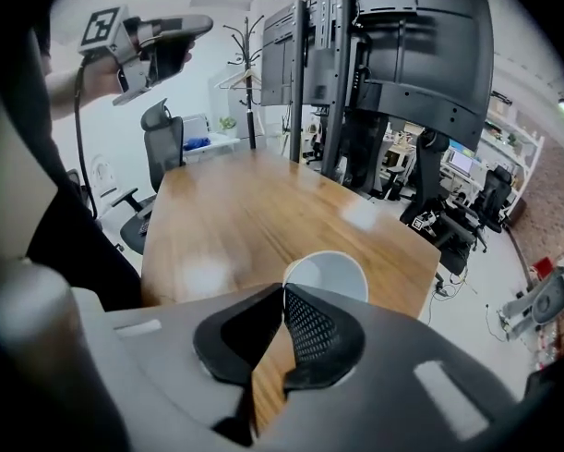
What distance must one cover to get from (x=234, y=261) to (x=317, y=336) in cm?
18.4

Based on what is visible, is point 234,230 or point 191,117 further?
point 191,117

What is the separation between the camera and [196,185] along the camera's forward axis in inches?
16.85

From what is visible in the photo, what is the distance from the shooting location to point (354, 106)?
0.344 meters

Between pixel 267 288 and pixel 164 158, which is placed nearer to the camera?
pixel 267 288

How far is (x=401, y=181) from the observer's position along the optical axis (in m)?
1.406

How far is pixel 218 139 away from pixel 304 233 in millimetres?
1173

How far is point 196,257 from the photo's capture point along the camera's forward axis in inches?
8.96

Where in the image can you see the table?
[232,218]

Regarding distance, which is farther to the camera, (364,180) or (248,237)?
(364,180)

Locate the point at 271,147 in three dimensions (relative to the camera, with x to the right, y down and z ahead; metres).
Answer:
(-0.155, -1.147, 1.857)

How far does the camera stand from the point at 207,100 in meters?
1.199

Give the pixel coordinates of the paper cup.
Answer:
(326, 270)

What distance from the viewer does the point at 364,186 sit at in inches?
32.29

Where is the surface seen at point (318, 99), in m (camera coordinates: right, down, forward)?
(0.141, -0.504, 0.421)

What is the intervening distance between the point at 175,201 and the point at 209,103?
175.7 centimetres

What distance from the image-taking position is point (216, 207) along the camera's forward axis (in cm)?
33.2

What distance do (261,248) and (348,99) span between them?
1.745 ft

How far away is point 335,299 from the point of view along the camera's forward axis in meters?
0.081
